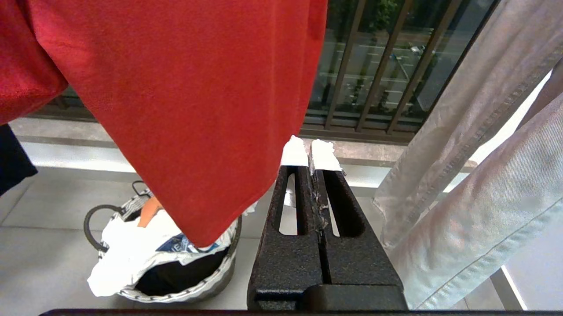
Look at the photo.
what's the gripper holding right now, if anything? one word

nothing

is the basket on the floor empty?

no, there are clothes in it

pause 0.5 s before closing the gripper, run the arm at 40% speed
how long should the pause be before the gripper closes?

0.5 s

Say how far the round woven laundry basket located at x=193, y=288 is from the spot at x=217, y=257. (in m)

0.092 meters

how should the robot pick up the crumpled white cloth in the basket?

pinch a loose fold and lift gently

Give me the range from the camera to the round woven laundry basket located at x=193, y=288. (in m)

0.706 meters

